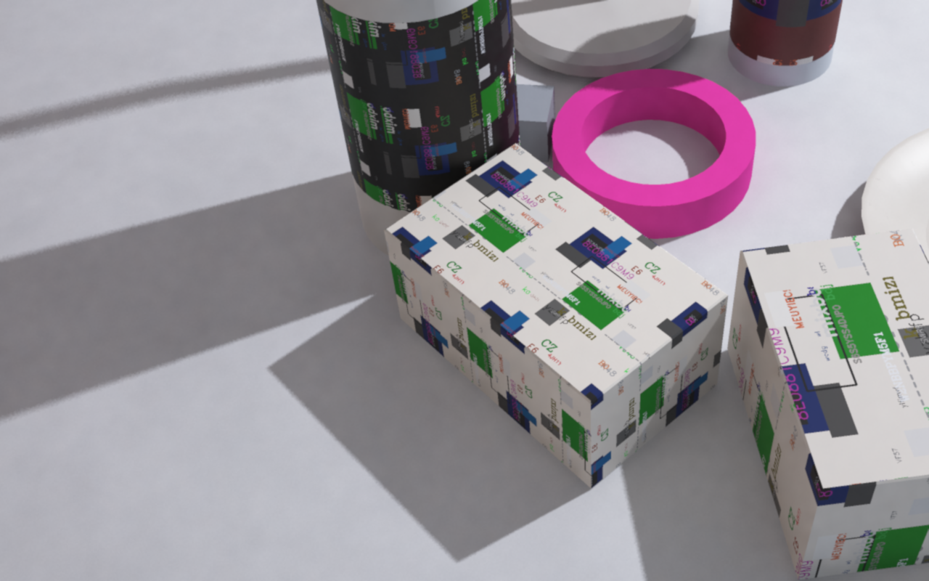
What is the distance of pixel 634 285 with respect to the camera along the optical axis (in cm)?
53.3

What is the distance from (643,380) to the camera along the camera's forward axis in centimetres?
51.7

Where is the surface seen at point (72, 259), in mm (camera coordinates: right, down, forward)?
(-210, -17, 663)

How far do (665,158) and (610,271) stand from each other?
158mm

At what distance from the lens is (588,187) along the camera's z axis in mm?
633

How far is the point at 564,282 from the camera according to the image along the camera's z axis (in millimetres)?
538

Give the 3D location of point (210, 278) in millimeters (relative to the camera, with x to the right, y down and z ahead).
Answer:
(-133, -6, 646)

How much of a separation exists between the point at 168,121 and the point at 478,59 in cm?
25.7

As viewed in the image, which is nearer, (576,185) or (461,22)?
(461,22)

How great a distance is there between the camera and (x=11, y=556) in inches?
21.52

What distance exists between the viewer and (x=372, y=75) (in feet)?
1.796

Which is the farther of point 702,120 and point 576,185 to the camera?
point 702,120

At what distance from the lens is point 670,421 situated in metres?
0.562

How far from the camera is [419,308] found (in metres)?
0.588

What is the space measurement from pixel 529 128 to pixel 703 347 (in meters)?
0.182

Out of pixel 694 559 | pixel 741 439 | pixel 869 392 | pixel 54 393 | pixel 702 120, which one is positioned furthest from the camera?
pixel 702 120

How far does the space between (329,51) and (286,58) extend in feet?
0.676
